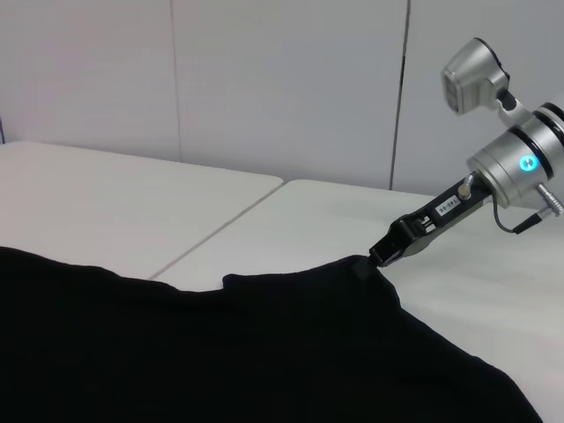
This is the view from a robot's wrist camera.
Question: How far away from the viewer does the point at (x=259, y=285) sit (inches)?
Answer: 20.2 in

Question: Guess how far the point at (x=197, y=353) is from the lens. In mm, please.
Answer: 420 mm

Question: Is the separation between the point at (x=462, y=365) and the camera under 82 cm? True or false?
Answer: true

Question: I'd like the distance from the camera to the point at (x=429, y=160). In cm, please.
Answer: 83.9 cm

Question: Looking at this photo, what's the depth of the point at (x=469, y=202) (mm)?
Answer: 477 mm

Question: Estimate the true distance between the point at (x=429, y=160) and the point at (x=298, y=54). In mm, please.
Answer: 264 mm

